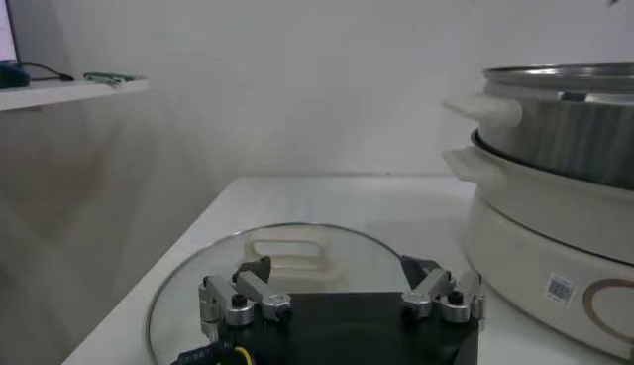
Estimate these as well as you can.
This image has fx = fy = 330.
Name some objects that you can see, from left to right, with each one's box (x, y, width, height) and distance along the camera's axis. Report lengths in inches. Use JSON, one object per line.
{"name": "white shelf", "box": [0, 79, 149, 32], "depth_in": 14.8}
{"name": "glass pot lid", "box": [146, 223, 263, 142], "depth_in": 13.4}
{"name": "white electric cooker", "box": [443, 63, 191, 298], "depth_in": 9.9}
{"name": "stainless steel steamer pot", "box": [445, 63, 189, 127], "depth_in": 9.1}
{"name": "glass pot lid", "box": [483, 62, 151, 32], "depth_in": 8.7}

